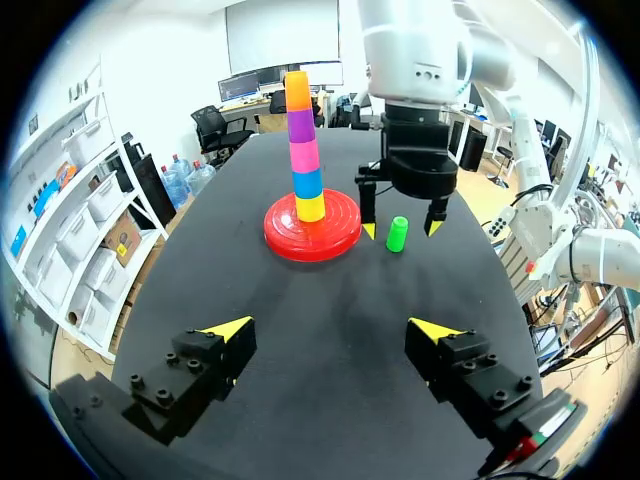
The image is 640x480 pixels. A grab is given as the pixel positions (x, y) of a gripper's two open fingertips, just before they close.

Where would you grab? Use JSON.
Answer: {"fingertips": [[382, 233], [411, 241]]}

